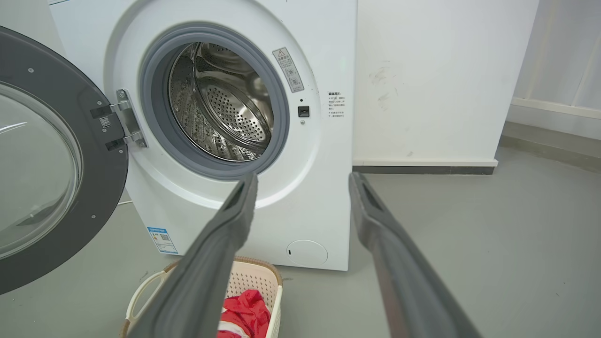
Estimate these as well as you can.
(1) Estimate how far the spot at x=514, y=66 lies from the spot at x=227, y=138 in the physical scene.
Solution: approx. 114.8 cm
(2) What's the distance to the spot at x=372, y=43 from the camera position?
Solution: approx. 88.8 cm
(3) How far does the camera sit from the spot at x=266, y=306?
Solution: approx. 55.8 cm
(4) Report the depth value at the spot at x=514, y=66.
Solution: approx. 85.2 cm
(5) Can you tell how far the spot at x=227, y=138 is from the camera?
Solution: approx. 91.3 cm
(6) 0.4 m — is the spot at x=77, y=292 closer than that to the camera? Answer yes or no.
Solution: no
